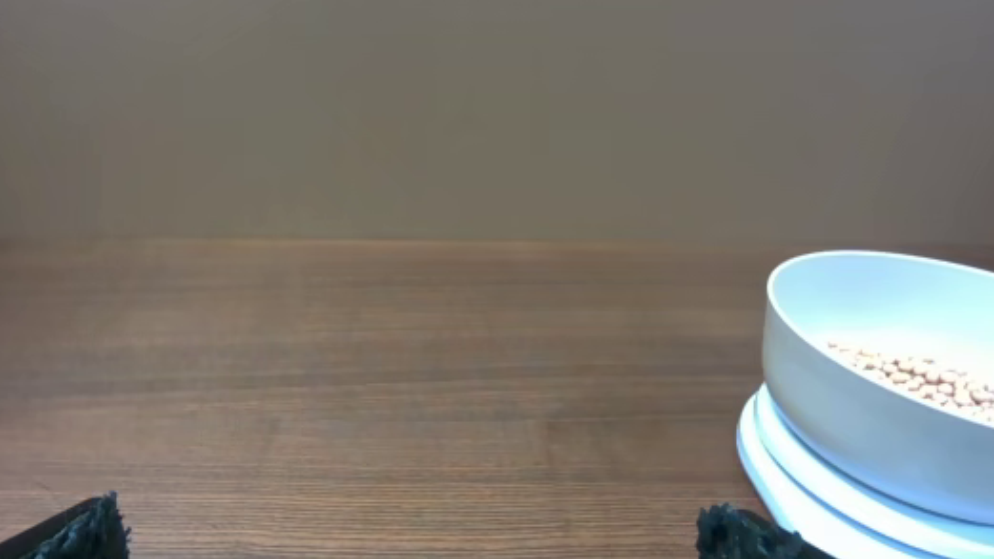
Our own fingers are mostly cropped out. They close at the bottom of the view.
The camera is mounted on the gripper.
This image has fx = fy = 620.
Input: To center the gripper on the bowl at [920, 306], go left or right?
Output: right
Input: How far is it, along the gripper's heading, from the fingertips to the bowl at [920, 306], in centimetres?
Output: 24.6
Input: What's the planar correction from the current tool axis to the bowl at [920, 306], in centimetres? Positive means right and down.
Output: 28.0, 7.6
